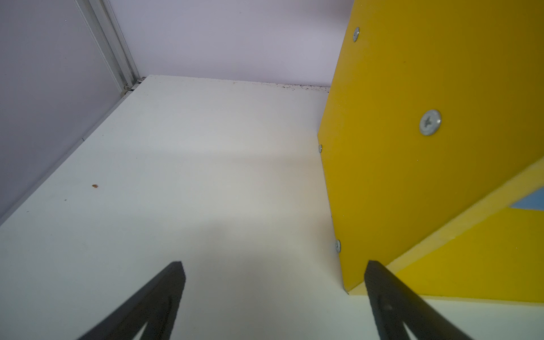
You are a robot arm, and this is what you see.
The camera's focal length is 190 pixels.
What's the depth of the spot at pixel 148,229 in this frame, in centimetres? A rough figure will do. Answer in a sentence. The distance between the lens and the spot at pixel 148,229 is 18 cm.
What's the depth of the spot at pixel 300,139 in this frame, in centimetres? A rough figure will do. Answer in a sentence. The distance between the lens and the spot at pixel 300,139 is 29 cm.
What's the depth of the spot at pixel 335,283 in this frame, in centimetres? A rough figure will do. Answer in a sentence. The distance between the lens and the spot at pixel 335,283 is 17 cm.
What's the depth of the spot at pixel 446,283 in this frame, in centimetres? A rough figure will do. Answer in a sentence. The distance between the lens and the spot at pixel 446,283 is 17 cm.
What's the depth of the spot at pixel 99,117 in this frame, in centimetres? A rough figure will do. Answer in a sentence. The distance between the lens and the spot at pixel 99,117 is 35 cm.
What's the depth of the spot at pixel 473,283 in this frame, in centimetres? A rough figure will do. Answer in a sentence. The distance between the lens and the spot at pixel 473,283 is 17 cm.
